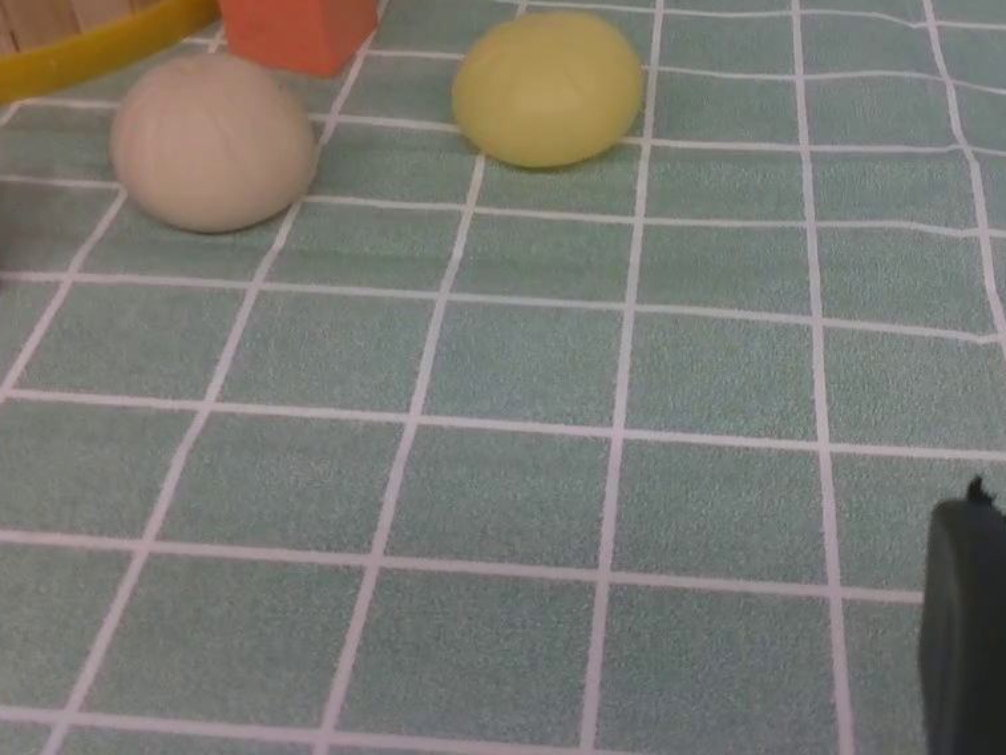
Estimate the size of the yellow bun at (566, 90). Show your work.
Actual span ≈ 5.3 cm
Endpoints: (452, 90), (643, 90)
Span in pixels = 643 - 452 = 191 px
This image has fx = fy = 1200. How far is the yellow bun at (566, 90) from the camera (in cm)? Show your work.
Depth = focal length * actual span / span in pixels = 1200 * 5.3 / 191 = 33.3 cm
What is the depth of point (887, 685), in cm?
21.6
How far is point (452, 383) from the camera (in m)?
0.277
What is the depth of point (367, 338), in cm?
28.9
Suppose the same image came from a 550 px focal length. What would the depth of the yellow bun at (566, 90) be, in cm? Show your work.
Depth = focal length * actual span / span in pixels = 550 * 5.3 / 191 = 15.3 cm
